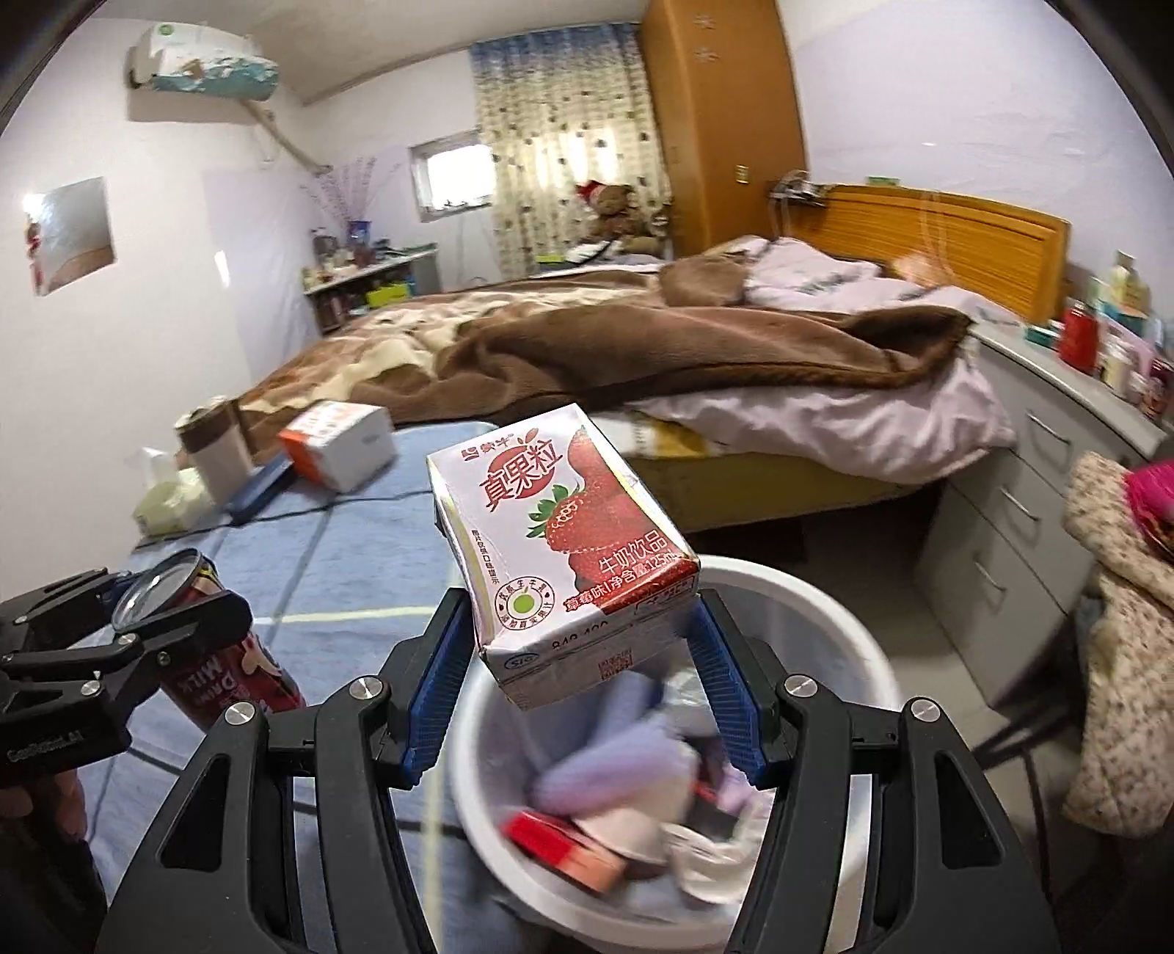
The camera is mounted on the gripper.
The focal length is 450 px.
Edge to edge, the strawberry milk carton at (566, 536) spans 48 millimetres.
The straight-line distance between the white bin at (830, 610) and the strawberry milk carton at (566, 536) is 210 millimetres.
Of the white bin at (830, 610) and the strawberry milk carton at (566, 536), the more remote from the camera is the white bin.
